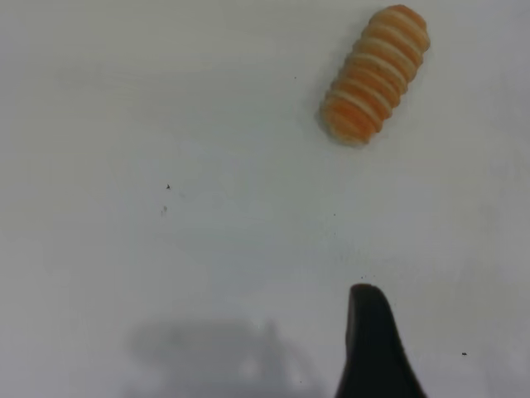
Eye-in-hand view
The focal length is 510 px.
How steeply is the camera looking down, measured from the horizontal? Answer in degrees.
74°

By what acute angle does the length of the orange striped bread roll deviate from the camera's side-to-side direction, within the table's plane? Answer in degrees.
60°

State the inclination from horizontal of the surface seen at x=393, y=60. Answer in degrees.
15°

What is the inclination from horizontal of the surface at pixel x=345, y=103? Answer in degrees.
17°

